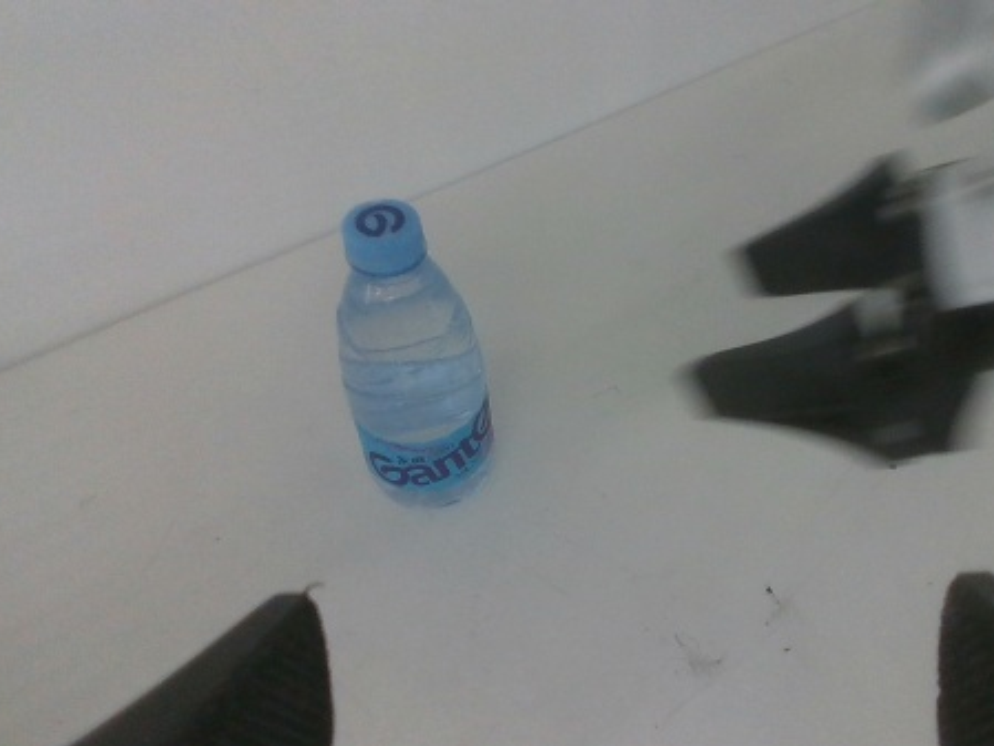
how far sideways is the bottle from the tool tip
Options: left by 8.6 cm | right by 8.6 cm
left by 8.6 cm
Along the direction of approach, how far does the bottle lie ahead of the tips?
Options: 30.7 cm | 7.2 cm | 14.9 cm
30.7 cm
